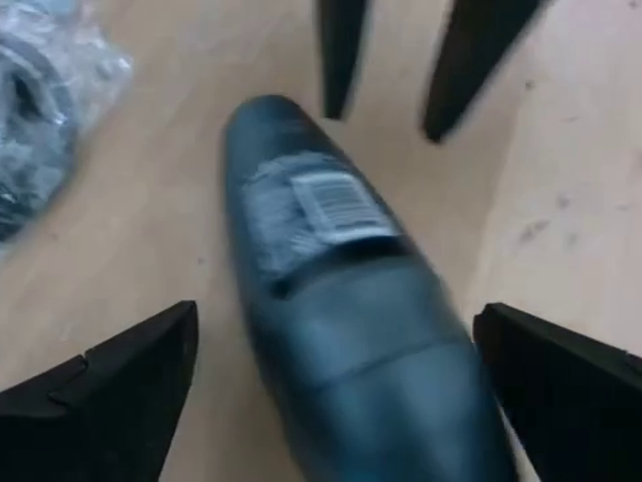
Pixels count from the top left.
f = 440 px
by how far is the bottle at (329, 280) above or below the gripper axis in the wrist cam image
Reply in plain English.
In the wrist camera image, the vertical offset of the bottle at (329, 280) from the gripper's pointing line is 2.0cm up.
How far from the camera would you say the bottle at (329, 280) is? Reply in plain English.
From the lens, the bottle at (329, 280) is about 8.4cm away.
